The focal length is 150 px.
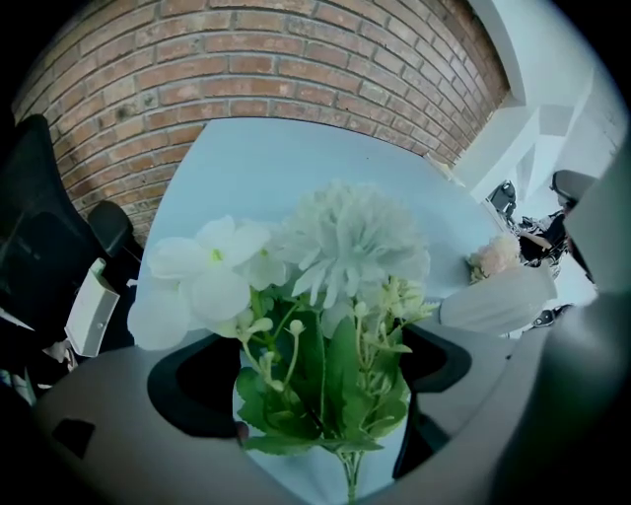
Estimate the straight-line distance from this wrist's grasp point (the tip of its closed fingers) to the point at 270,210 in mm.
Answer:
122

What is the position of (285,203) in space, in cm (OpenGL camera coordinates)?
(-3.7, 5.4, -16.5)

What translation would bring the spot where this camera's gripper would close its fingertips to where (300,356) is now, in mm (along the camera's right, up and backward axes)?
(-18, -10, 32)

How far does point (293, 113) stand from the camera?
33.8cm

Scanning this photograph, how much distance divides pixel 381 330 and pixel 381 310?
0.013 meters

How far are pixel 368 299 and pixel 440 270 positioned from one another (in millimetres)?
172

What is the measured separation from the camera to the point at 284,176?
0.193 m

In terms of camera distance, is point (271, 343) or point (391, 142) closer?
point (271, 343)

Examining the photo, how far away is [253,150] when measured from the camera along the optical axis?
0.705 ft

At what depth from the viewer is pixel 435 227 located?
0.231 meters

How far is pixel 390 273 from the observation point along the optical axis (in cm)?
8.6

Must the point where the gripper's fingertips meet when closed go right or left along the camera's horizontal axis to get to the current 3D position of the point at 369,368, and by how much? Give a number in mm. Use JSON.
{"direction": "right", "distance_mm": 23}

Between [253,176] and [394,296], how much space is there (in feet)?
0.683

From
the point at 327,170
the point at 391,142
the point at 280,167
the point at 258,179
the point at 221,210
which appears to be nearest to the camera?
the point at 221,210

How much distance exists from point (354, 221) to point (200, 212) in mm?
155

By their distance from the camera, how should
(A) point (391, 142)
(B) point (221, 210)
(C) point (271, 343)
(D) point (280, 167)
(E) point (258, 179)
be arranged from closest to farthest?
(C) point (271, 343) < (B) point (221, 210) < (E) point (258, 179) < (D) point (280, 167) < (A) point (391, 142)

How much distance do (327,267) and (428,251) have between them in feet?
0.622

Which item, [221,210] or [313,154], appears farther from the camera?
[313,154]

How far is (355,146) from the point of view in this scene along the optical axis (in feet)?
1.106

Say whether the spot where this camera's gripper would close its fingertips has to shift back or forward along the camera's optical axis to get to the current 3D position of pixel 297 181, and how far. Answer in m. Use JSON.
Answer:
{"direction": "forward", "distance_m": 0.082}

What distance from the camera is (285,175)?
0.195 metres

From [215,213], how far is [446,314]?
273 mm

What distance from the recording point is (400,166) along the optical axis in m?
0.355

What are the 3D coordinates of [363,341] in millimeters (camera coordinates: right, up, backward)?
(26, -53, -76)

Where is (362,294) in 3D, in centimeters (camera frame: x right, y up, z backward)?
(2.5, -2.5, -8.1)

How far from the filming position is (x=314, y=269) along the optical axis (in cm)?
8.0

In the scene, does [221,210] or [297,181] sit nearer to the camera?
[221,210]
